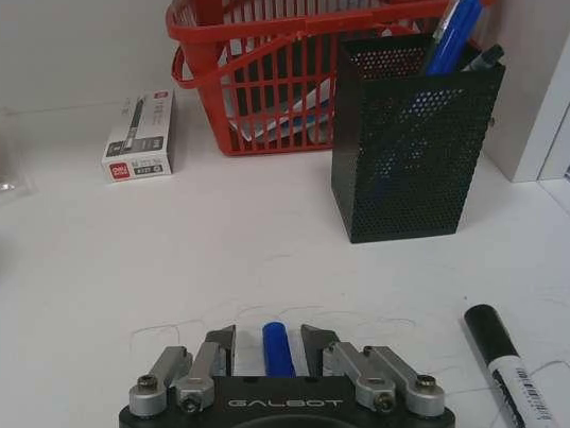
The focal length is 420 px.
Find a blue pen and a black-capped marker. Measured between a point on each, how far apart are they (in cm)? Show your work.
Blue pen: at (277, 347), depth ~ 20.9 cm
Black-capped marker: at (521, 395), depth ~ 18.1 cm
Gap across the image ~ 10.7 cm
Depth gap = 20.9 - 18.1 = 2.8 cm
Total distance = sqrt(gap across the image**2 + depth gap**2) = sqrt(10.7**2 + 2.8**2) = 11.1 cm
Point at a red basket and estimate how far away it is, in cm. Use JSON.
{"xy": [266, 83], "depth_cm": 32.0}
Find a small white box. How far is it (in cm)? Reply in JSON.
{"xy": [140, 136], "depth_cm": 38.1}
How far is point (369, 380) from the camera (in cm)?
13.0
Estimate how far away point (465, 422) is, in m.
0.187
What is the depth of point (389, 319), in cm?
23.2
